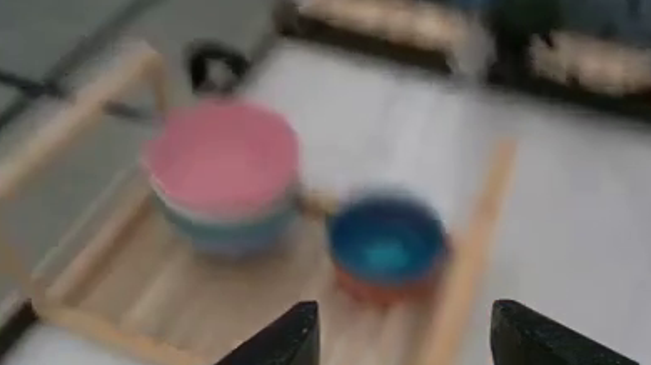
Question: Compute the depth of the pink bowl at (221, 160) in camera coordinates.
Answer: approximately 58.0 cm

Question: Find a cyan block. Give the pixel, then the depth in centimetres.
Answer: can't see any cyan block

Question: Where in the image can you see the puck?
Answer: no puck in view

